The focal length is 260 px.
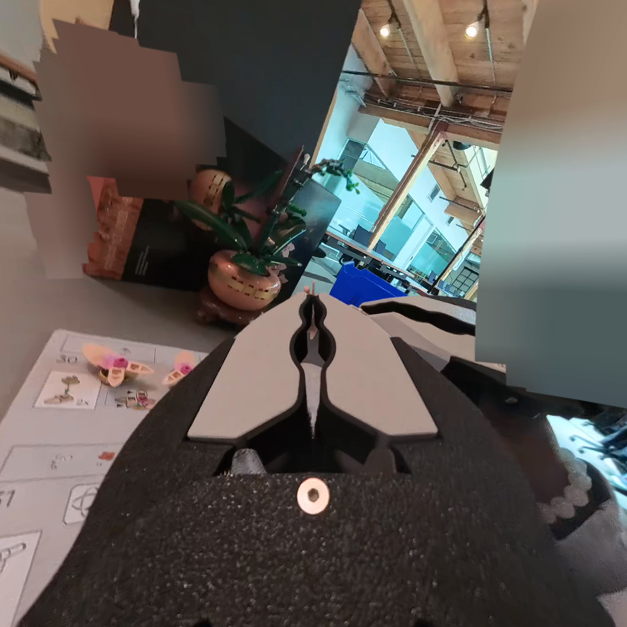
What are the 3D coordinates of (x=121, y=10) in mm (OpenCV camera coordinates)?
(-185, -292, 254)

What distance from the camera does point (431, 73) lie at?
3572 mm

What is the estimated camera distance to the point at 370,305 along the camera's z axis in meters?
0.17

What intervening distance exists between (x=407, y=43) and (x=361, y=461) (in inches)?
211.45

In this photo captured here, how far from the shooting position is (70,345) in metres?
0.18

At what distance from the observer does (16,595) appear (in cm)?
8.9

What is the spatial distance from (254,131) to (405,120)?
18.032 ft

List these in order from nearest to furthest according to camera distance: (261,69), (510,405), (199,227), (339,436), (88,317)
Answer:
(339,436) < (510,405) < (88,317) < (199,227) < (261,69)

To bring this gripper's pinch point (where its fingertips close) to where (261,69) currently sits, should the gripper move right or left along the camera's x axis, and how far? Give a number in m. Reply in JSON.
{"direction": "left", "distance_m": 0.071}

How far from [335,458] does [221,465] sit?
0.529 ft

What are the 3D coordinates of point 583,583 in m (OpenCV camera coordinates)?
(0.156, 0.156, 0.152)

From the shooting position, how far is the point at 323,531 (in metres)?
0.04

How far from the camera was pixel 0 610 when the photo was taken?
8.6 cm

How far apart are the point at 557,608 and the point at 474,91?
221.82 inches

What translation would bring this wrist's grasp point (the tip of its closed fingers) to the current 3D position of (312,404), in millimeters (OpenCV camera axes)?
(-1, 99, 115)

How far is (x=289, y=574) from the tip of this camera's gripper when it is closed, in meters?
0.12

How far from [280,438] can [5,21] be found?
5185 mm

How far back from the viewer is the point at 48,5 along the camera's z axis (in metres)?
0.23

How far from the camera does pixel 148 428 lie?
0.218 ft

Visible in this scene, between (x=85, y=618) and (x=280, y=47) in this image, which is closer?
(x=85, y=618)

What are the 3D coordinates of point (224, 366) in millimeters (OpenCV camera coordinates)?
(-28, 17, 84)

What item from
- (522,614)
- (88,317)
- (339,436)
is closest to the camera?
(522,614)

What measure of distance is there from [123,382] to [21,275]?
0.14 metres

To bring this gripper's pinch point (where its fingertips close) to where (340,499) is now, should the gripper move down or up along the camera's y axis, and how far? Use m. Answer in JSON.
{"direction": "down", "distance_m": 0.044}

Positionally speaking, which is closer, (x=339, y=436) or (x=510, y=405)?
(x=339, y=436)

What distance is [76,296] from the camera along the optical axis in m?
0.22
